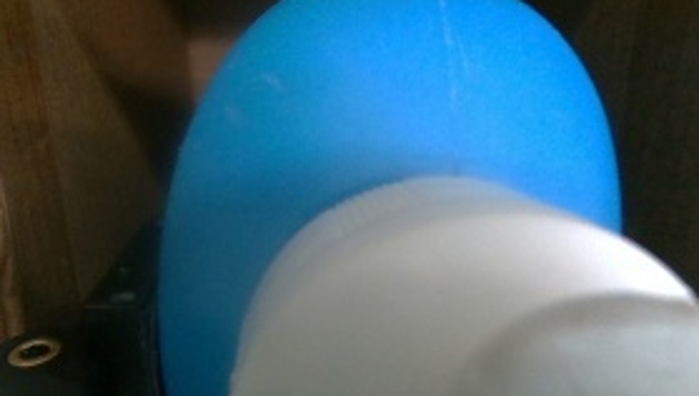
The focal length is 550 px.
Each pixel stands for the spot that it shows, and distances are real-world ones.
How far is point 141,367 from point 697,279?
7.2 centimetres

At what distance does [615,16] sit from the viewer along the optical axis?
0.088 m

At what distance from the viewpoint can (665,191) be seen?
76 mm

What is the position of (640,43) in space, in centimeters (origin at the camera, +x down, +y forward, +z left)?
(-2.2, 8.2, -4.1)

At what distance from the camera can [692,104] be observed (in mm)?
72

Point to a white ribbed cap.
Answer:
(392,221)

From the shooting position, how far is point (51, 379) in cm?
6.0

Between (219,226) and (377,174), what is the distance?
0.072ft

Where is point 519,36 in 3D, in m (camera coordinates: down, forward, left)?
(-0.021, 0.075, -0.022)

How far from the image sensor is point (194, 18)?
0.205m

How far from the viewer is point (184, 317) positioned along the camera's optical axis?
0.071m

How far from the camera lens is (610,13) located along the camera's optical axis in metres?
0.089

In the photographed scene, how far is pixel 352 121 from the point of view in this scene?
0.069 meters

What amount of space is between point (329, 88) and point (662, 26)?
46 mm
